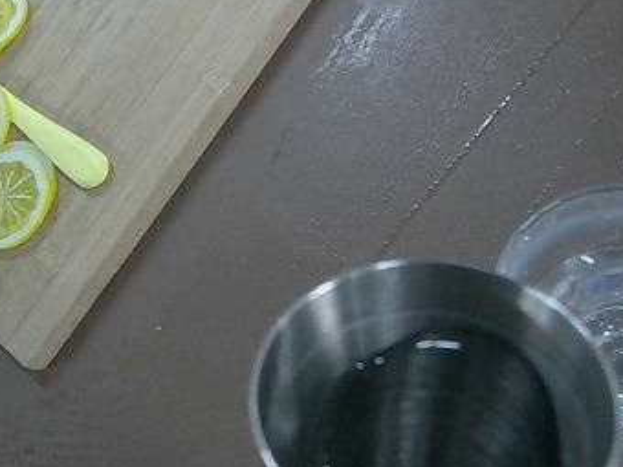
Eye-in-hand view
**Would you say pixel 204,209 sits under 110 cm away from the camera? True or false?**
True

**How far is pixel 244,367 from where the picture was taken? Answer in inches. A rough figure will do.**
17 in

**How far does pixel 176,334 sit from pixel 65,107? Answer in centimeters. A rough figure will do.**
15 cm

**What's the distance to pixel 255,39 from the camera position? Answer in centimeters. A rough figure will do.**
47 cm

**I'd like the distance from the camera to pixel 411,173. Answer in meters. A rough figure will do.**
0.44 m

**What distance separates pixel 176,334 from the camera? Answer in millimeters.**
458 mm

